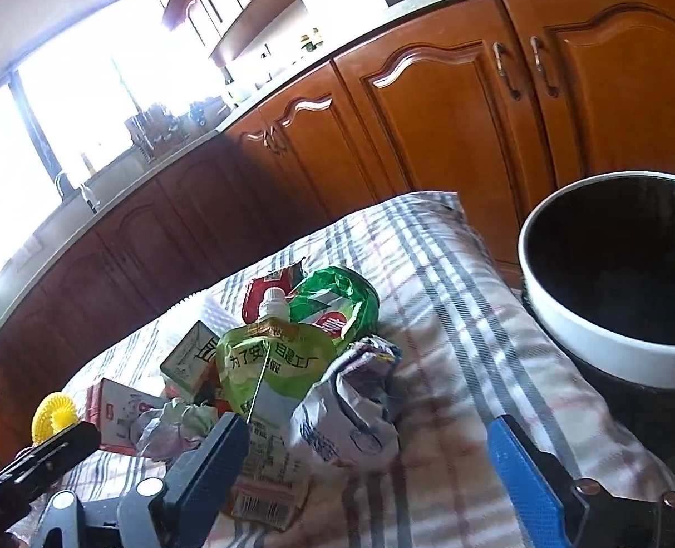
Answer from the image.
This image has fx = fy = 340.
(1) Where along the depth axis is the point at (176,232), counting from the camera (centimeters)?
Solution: 142.5 centimeters
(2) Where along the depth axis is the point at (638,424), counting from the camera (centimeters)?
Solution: 11.9 centimeters
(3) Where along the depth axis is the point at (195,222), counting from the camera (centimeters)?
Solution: 146.7 centimeters
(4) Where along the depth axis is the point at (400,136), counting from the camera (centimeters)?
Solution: 76.9 centimeters
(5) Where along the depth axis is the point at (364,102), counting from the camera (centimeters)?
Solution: 77.2 centimeters
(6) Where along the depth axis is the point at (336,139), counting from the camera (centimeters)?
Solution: 94.6 centimeters
